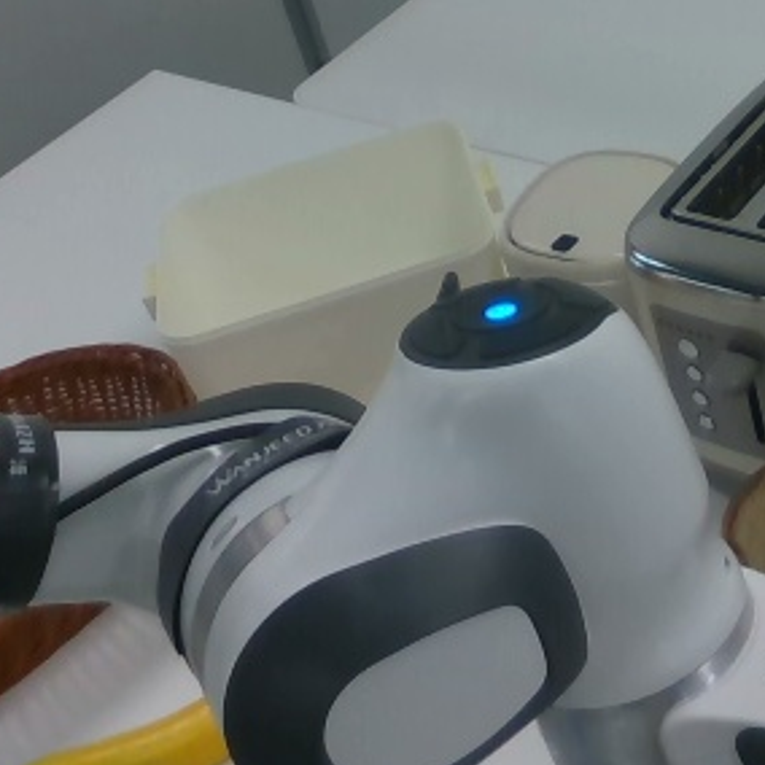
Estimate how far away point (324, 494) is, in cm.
50.8
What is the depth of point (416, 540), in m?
0.493
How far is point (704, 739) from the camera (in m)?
0.538
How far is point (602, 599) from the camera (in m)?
0.519
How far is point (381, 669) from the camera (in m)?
0.475
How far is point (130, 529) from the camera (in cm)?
57.1
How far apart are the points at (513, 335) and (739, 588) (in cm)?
13.0
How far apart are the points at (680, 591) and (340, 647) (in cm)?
11.8
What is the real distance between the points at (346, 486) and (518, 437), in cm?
5.6
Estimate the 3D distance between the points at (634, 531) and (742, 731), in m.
0.081
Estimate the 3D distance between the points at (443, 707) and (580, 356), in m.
0.111
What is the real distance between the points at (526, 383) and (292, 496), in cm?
9.1
